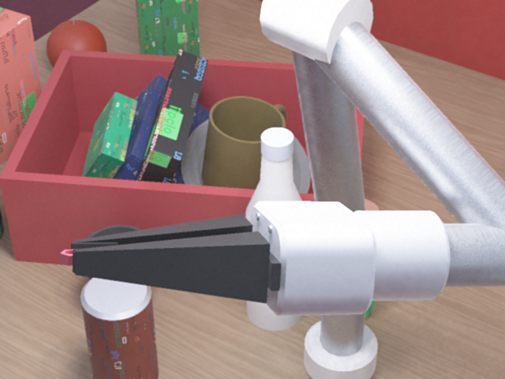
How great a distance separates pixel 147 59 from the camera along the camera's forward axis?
4.215ft

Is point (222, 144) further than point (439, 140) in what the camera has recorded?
Yes

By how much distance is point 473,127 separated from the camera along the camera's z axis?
1.377m

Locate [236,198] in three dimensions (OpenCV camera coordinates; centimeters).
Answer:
(-1.7, 0.9, 108.2)

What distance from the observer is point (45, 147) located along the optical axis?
1217 mm

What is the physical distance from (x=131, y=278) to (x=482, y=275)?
0.767 feet

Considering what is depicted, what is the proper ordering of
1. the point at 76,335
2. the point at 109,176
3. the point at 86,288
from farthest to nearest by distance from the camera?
the point at 109,176
the point at 76,335
the point at 86,288

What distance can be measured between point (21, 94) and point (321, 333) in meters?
0.527

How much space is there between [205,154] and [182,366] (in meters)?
0.245

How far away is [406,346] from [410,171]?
294 millimetres

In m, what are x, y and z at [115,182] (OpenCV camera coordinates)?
(-0.144, -0.007, 1.097)

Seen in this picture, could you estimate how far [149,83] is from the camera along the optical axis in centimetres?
130.4

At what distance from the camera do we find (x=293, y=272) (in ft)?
2.076

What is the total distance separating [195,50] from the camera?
1.332 m

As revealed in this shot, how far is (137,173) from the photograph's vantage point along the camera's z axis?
1.149 m

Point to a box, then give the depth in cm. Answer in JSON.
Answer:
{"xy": [110, 138], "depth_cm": 115.8}

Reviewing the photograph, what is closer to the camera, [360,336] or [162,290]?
[360,336]

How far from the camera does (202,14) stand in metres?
1.609
